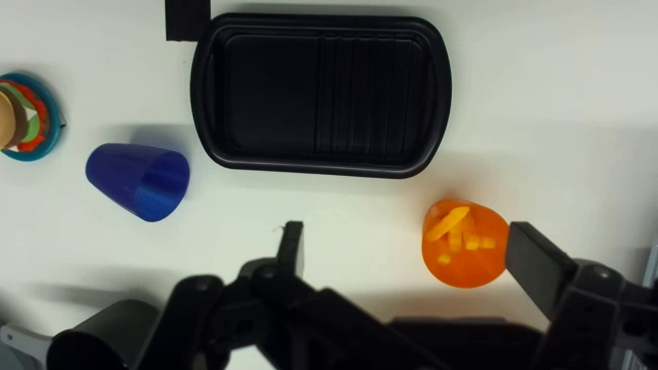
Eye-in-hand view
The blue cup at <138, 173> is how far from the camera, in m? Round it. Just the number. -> 0.36
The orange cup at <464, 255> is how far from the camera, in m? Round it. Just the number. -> 0.37
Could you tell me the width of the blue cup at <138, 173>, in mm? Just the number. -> 66
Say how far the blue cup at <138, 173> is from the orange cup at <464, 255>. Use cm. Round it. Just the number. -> 33
